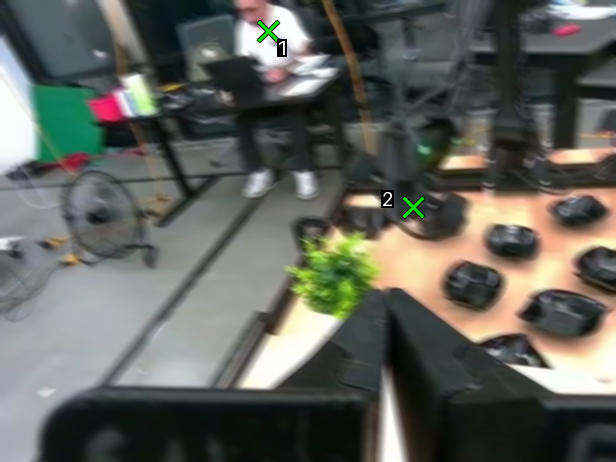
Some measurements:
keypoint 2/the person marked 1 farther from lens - the person marked 1
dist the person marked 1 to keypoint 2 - 7 ft
